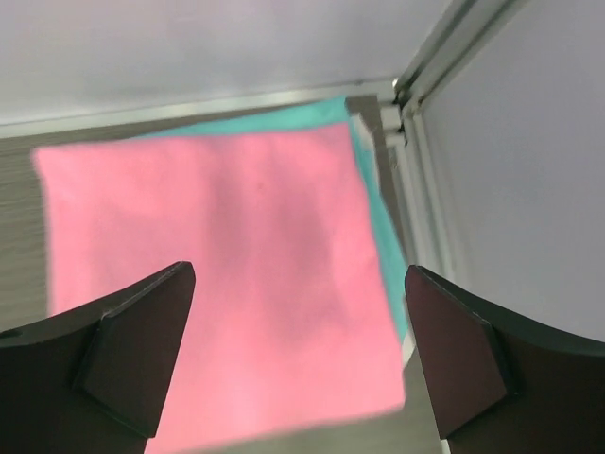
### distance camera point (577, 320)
Approximately 22.2 centimeters

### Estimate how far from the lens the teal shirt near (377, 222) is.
Approximately 28.0 centimeters

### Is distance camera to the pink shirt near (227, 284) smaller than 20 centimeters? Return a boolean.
False

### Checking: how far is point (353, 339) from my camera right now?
Approximately 25.7 centimeters

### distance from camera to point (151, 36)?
Approximately 24.5 centimeters

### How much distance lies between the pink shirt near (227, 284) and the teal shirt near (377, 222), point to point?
Approximately 12.0 centimeters

